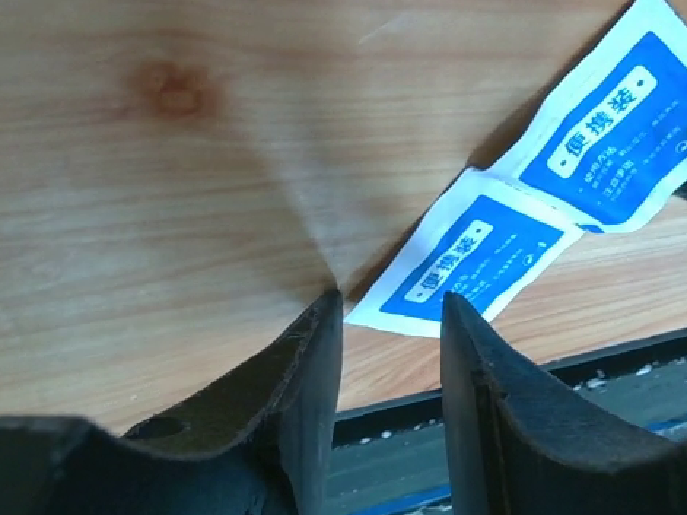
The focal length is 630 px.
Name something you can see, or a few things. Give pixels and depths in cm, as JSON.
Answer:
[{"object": "wooden table", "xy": [56, 94], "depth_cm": 9.4}]

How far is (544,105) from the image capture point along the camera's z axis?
0.121m

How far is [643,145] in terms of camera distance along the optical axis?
0.442 feet

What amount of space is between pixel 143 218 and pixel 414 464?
0.164 meters

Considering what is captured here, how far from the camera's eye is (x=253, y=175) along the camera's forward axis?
116mm

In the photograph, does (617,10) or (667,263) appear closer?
(617,10)

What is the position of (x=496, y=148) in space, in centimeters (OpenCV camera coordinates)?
(3.2, -2.3, 12.8)

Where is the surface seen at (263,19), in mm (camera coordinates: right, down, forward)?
(-12, -36, 94)

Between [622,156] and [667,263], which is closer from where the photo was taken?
[622,156]

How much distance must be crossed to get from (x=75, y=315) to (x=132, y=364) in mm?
21

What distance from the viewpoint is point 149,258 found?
12.4cm

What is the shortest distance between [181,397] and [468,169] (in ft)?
0.297

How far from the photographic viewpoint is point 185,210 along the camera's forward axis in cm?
11.7

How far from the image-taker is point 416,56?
0.106 meters

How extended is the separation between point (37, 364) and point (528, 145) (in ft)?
0.366

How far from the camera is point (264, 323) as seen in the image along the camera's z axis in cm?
14.9

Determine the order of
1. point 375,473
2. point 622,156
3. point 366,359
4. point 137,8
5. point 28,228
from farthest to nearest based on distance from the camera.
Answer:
point 375,473, point 366,359, point 622,156, point 28,228, point 137,8

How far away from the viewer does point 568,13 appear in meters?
0.108
